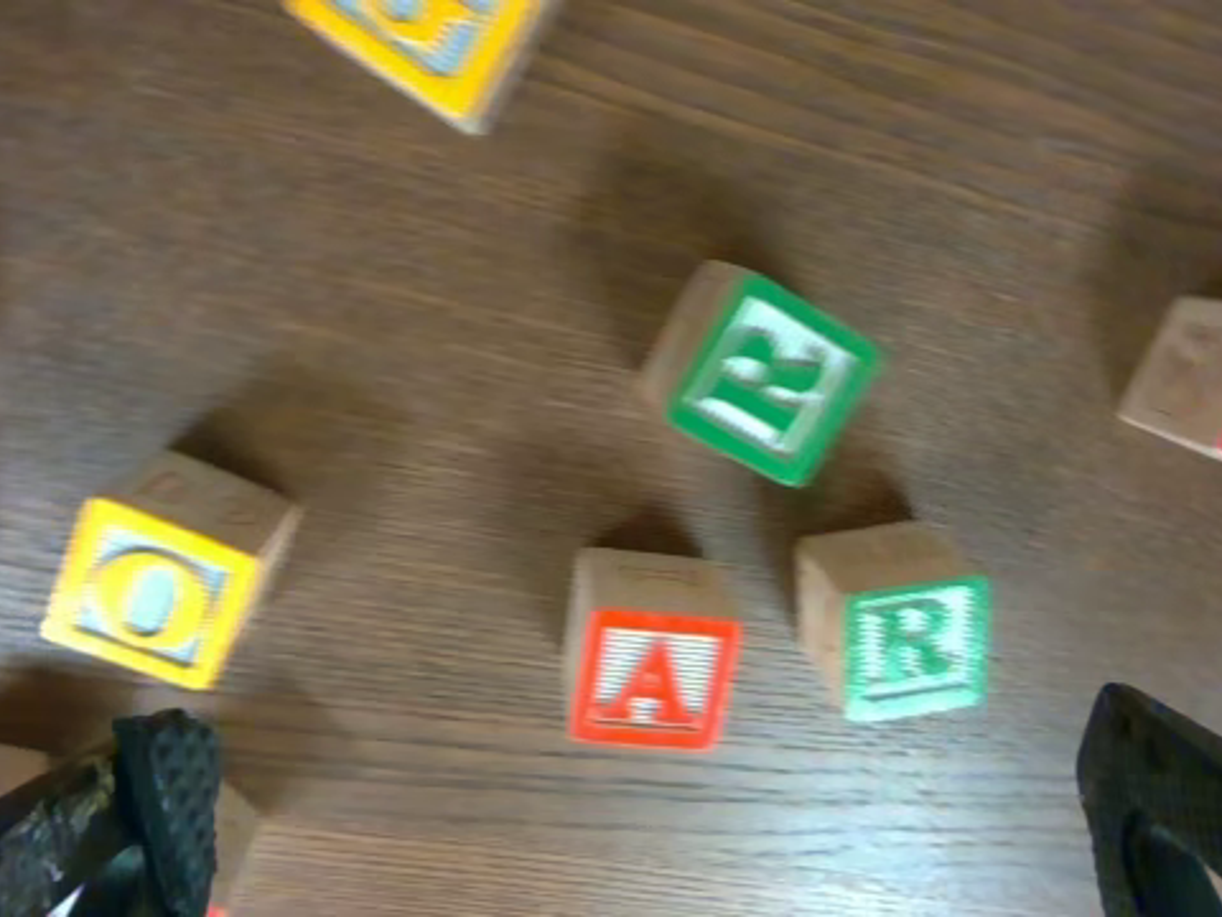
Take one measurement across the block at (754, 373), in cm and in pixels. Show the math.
Actual span: about 3.0 cm
Opposite edges: (712, 446), (799, 299)
Span in pixels = sqrt((799 - 712)^2 + (446 - 299)^2) = 171 px
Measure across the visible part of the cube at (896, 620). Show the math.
Actual span: about 4.1 cm
Opposite edges: (881, 526), (911, 714)
Span in pixels = sqrt((911 - 881)^2 + (714 - 526)^2) = 190 px
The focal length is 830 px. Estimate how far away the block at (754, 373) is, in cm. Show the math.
Distance = focal length * actual span / span in pixels = 830 * 3.0 / 171 = 14.6 cm
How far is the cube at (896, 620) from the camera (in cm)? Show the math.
Distance = focal length * actual span / span in pixels = 830 * 4.1 / 190 = 17.9 cm
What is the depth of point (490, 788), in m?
0.20
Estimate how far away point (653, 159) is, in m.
0.16
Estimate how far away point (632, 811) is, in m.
0.21
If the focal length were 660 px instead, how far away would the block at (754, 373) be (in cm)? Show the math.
Distance = focal length * actual span / span in pixels = 660 * 3.0 / 171 = 11.6 cm
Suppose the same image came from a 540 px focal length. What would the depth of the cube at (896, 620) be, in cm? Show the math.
Distance = focal length * actual span / span in pixels = 540 * 4.1 / 190 = 11.7 cm
